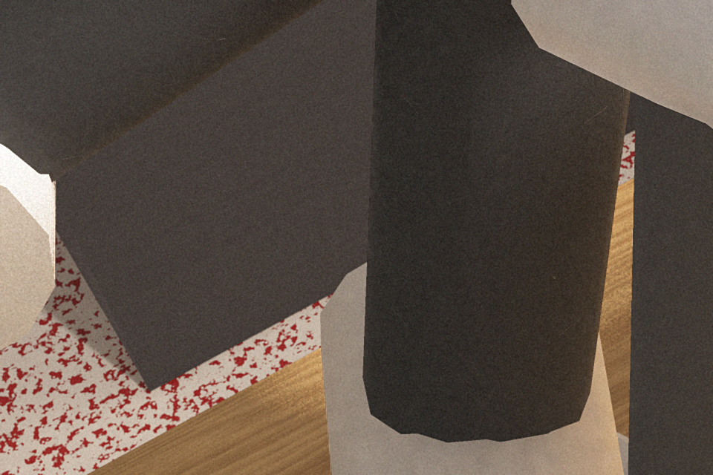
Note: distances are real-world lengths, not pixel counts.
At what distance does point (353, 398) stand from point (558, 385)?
3.53 inches

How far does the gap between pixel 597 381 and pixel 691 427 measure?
0.33m

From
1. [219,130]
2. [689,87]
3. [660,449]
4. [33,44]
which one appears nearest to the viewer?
[689,87]

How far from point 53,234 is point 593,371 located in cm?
23.0

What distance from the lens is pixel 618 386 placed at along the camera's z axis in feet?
3.90

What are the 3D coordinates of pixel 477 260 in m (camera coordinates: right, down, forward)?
(0.040, 0.008, 0.914)

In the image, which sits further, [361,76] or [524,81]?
[361,76]

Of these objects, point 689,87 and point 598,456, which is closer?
point 689,87

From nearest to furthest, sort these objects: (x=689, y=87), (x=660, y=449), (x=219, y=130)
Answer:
(x=689, y=87) → (x=660, y=449) → (x=219, y=130)

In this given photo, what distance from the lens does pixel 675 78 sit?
0.64 meters

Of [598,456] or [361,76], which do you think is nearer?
[598,456]

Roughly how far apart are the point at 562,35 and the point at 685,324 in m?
0.08

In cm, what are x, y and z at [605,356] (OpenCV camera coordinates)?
(10.8, 5.2, 120.2)

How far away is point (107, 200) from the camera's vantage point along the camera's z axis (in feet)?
6.33

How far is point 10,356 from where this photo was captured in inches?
83.97

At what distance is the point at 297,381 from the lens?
4.053 ft

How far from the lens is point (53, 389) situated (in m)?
2.10

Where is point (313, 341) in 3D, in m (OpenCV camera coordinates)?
(-0.032, 0.078, 2.068)

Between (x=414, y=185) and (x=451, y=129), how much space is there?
0.112 feet

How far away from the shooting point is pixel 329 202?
2028mm

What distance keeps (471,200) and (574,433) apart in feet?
0.47

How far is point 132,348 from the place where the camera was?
6.670 ft

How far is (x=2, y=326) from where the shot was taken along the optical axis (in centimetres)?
89.3
